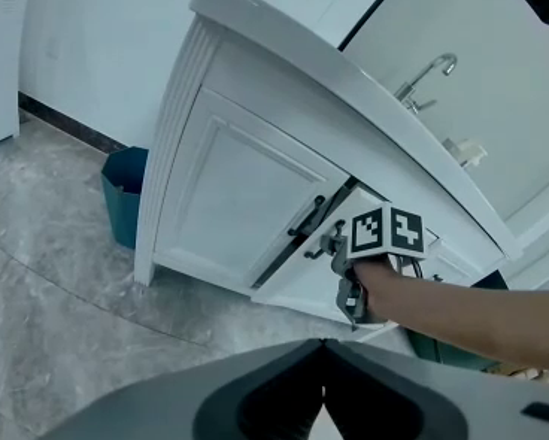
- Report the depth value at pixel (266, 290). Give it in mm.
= 644
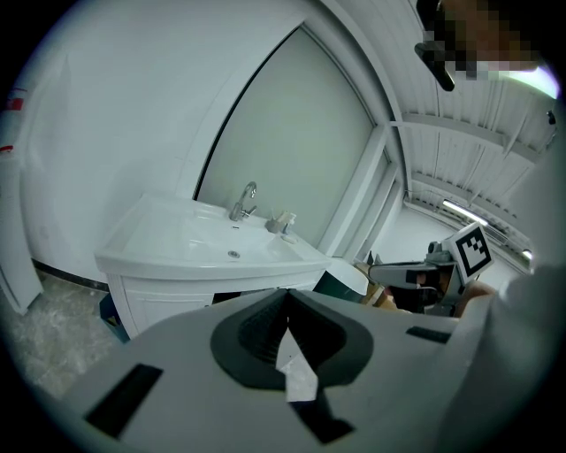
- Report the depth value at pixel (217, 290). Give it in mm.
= 412
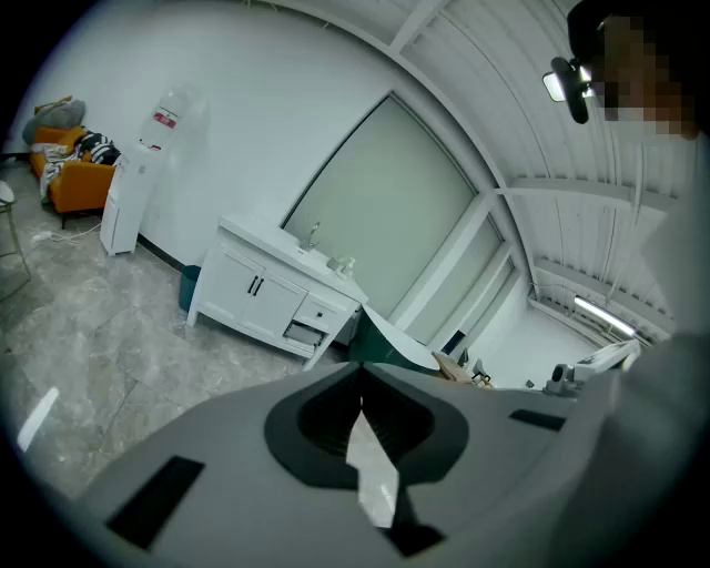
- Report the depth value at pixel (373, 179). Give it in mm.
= 1441
